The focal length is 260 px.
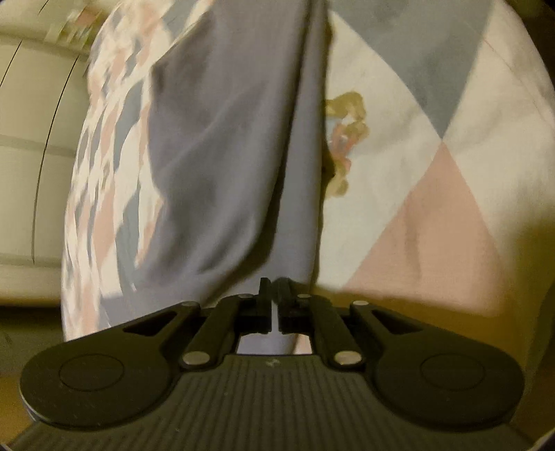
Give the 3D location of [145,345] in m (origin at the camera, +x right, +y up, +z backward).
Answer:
(-0.038, -0.034, -0.062)

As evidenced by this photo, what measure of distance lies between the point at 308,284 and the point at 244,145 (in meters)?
0.090

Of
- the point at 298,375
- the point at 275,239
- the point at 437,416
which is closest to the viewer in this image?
the point at 437,416

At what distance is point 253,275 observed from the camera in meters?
0.154

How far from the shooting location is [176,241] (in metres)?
0.175

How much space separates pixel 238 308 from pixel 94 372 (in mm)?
59

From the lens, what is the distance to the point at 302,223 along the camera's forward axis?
0.138 meters

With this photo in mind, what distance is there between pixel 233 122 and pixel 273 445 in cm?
16.4

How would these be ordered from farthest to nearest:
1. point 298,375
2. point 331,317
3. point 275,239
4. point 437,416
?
point 275,239 > point 331,317 > point 298,375 > point 437,416

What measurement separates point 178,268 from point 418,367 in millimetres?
168

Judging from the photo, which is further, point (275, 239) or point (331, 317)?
point (275, 239)

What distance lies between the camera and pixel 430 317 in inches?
3.87

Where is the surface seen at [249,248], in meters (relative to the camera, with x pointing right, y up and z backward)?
(-0.015, -0.012, -0.149)

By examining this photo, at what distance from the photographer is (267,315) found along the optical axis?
3.85 inches

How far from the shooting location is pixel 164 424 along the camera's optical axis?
0.038m

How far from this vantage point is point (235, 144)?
0.507 ft

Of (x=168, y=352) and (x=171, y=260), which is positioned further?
(x=171, y=260)

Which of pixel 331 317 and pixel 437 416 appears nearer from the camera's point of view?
pixel 437 416

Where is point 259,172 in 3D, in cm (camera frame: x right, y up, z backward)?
(-0.9, 3.0, -14.2)

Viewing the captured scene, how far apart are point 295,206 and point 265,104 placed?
0.215 feet

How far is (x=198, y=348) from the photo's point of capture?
0.217 ft

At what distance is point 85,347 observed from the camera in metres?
0.055

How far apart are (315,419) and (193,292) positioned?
0.469 ft
